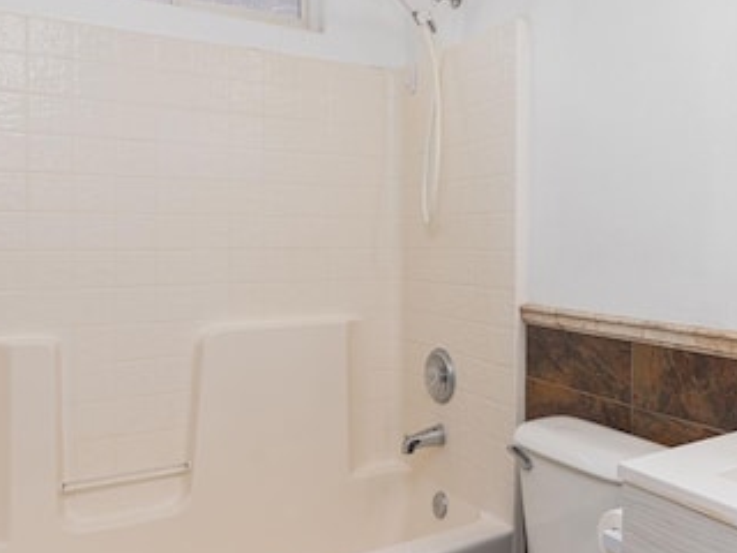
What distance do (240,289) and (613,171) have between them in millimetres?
1305

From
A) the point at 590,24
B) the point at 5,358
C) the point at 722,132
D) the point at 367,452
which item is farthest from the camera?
the point at 367,452

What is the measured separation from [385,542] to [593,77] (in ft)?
5.49

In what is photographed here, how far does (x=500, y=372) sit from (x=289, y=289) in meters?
0.84

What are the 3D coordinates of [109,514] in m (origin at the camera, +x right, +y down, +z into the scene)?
(-0.74, 0.71, 2.21)

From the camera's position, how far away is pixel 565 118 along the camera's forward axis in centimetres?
174

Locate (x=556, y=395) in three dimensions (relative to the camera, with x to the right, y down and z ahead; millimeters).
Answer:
(510, 318, 1775)

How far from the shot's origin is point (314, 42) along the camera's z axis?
2.44 meters

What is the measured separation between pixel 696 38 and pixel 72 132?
5.69 feet

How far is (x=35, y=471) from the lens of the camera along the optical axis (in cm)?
211

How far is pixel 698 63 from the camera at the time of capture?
4.41 ft

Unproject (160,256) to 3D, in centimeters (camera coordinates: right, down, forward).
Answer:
(-62, -6, 226)

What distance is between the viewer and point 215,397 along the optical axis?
2.27 meters

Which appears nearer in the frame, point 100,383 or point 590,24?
point 590,24

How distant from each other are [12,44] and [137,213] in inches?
21.6

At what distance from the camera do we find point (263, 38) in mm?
2367

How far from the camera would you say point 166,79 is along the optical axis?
88.1 inches

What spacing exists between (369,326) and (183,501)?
0.82 metres

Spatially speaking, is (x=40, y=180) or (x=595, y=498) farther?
(x=40, y=180)

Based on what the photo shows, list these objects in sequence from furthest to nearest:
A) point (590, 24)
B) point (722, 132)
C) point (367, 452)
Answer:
point (367, 452) → point (590, 24) → point (722, 132)

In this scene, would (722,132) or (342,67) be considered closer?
(722,132)

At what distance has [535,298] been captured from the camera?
1858 millimetres

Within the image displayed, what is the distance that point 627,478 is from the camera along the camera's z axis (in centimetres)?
99
